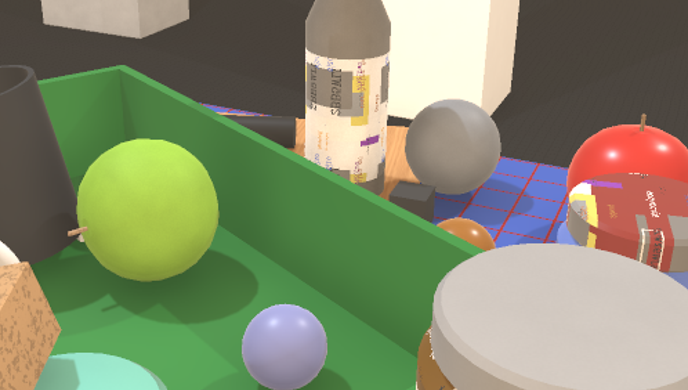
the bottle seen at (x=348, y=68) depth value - 56.6 cm
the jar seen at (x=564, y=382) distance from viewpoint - 20.8 cm
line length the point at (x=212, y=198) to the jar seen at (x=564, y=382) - 30.8 cm
